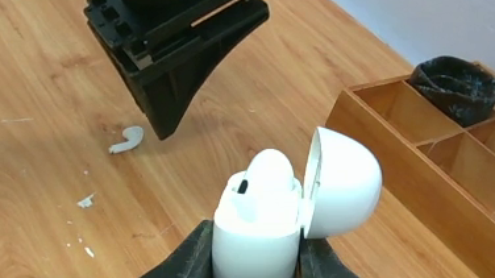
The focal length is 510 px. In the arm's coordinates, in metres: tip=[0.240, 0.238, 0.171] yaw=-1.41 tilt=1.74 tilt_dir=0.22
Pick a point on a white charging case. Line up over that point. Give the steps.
White charging case: at (262, 223)
Spot straight below the gripper: (258, 233)
Offset right in the image ≈ -0.006 m
Offset up in the image ≈ -0.017 m
Image right, in the arm's axes = (cos(yaw), sin(yaw)) = (cos(-1.41), sin(-1.41)) = (0.160, -0.987)
Image up, in the arm's axes = (-sin(yaw), cos(yaw)) = (0.987, 0.160)
Move = offset right * image right + offset up * image up = -0.006 * (0.160, -0.987) + (-0.017) * (0.987, 0.160) = (-0.018, 0.003) m
New position = tip + move = (0.240, 0.238) + (-0.018, 0.003) = (0.222, 0.241) m
Length of the move = sqrt((-0.018)^2 + 0.003^2) = 0.018 m
Lined up before the move (within 0.02 m)? 0.018 < 0.02, so yes
